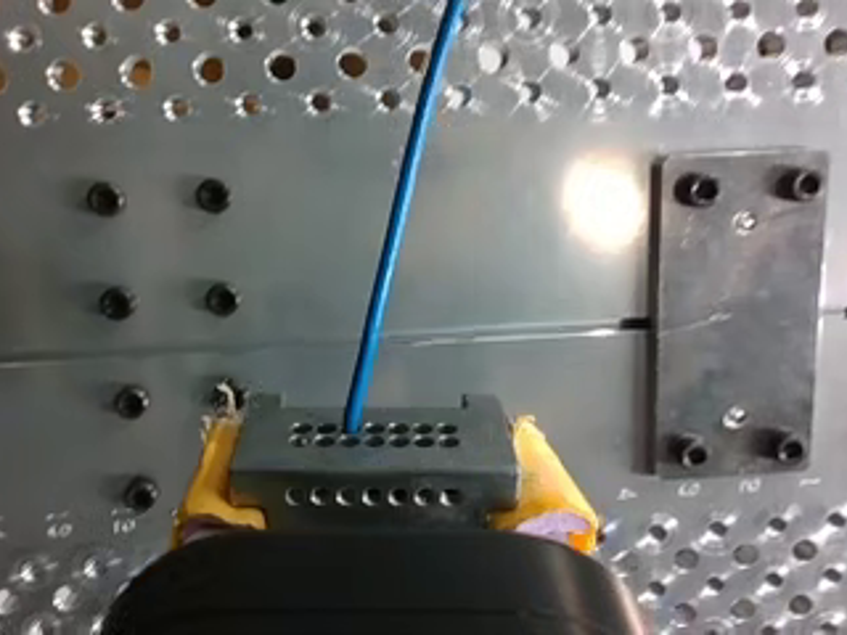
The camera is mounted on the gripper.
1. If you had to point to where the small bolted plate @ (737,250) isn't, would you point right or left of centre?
left
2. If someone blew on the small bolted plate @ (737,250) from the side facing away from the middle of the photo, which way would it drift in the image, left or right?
left
